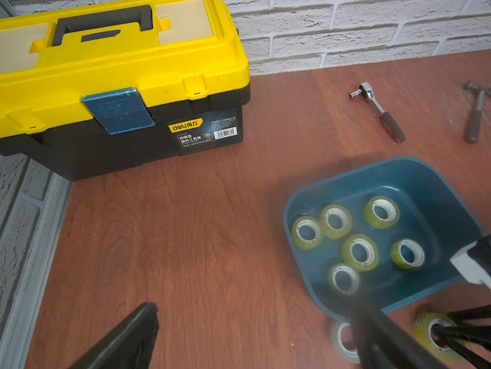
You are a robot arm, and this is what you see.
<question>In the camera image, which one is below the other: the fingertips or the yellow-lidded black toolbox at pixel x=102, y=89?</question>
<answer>The fingertips appear below the yellow-lidded black toolbox at pixel x=102, y=89 in the camera image.</answer>
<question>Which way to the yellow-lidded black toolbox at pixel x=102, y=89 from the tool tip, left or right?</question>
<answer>Left, no doubt.</answer>
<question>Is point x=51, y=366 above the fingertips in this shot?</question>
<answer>Nope.</answer>
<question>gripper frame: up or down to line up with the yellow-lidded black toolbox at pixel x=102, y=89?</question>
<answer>You'd move up.</answer>
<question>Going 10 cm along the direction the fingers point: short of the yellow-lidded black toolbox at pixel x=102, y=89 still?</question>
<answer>yep</answer>
